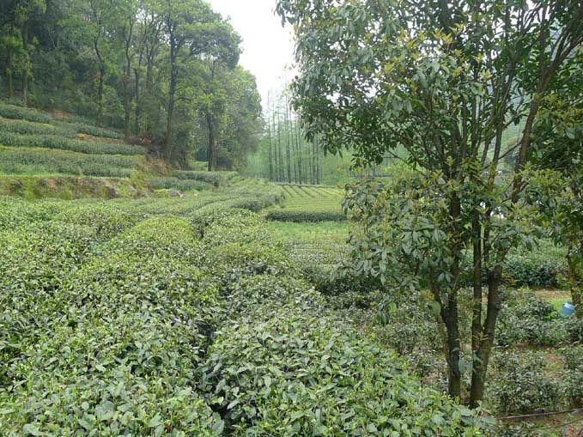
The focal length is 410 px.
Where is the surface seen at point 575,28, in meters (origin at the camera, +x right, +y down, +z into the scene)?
(1.92, -1.29, 2.96)

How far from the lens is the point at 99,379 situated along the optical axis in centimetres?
216

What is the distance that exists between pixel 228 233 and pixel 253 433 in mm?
5167

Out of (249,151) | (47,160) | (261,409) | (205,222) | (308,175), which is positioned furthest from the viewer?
(308,175)

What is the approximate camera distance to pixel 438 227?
254 cm

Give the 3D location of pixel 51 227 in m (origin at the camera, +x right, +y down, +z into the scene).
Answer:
(-3.87, 0.15, 6.27)

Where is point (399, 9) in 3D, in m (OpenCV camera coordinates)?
(0.76, -1.48, 2.99)

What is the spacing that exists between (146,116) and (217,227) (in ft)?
83.2

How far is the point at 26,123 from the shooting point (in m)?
20.1

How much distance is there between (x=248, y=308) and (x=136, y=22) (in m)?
30.9

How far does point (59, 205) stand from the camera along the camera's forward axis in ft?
32.6

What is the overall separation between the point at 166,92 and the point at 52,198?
19694 millimetres

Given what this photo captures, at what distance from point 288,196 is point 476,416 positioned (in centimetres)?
2746

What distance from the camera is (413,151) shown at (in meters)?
3.44

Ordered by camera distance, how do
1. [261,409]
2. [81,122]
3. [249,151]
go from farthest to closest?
[249,151] > [81,122] > [261,409]

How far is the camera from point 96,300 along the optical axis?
3.49 m

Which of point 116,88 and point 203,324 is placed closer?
point 203,324

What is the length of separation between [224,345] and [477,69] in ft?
8.81

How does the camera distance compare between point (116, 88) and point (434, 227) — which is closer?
point (434, 227)

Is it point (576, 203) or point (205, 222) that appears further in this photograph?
point (205, 222)

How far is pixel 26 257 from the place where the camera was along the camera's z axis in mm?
4425

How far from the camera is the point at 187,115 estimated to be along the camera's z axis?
1254 inches

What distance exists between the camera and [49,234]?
5857mm
